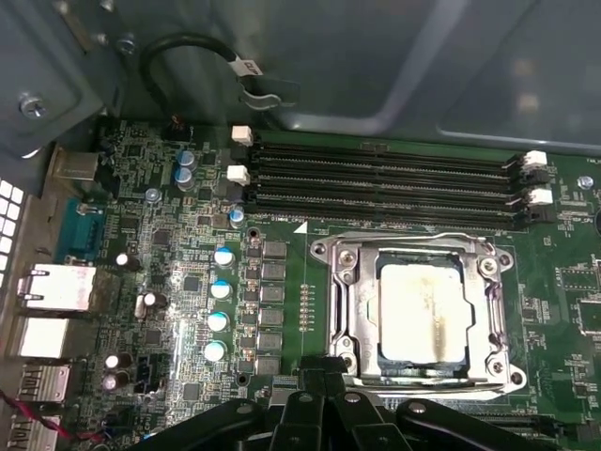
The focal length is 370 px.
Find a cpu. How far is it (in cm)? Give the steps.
Pixel: (422, 311)
Edge pixels: (425, 264), (425, 363)
Size in the image = 363 - 264 = 99 px
Physical size: about 4.5 cm
Distance from the camera = focal length * physical size / size in the image = 370 * 4.5 / 99 = 16.8 cm
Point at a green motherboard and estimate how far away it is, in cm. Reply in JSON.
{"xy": [188, 282], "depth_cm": 17.3}
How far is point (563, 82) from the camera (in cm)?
15.5
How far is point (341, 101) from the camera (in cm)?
18.1
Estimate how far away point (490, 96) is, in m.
0.166
